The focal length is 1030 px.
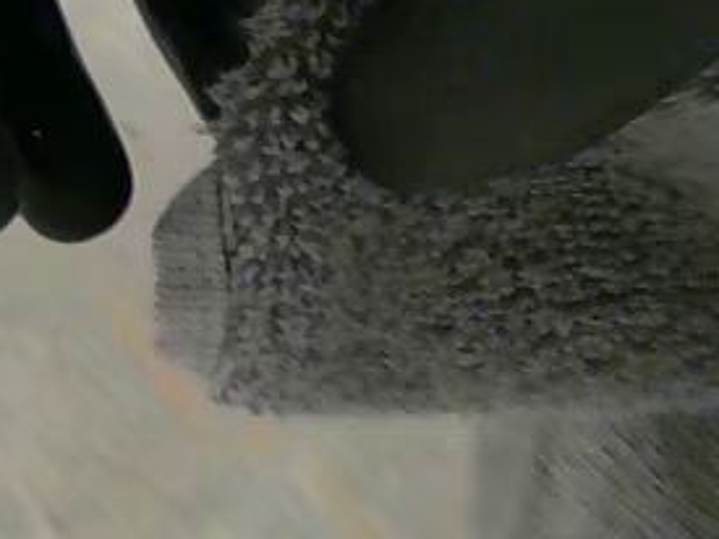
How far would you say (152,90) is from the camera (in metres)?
0.655

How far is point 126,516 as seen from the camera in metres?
0.625

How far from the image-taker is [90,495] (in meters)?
0.630

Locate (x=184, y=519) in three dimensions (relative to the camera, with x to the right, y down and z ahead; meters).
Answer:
(-0.107, 0.152, 0.620)

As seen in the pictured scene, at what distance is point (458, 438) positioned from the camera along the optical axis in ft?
1.997

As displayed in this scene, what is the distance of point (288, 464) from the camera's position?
619 mm

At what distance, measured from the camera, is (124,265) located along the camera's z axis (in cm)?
65.3

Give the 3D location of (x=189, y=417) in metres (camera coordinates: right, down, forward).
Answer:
(-0.106, 0.092, 0.632)

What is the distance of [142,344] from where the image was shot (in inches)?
25.38

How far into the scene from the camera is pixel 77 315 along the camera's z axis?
653 mm

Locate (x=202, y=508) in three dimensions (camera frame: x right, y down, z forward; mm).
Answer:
(-96, 145, 620)

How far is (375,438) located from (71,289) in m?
0.219

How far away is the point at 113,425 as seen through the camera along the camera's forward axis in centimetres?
63.6
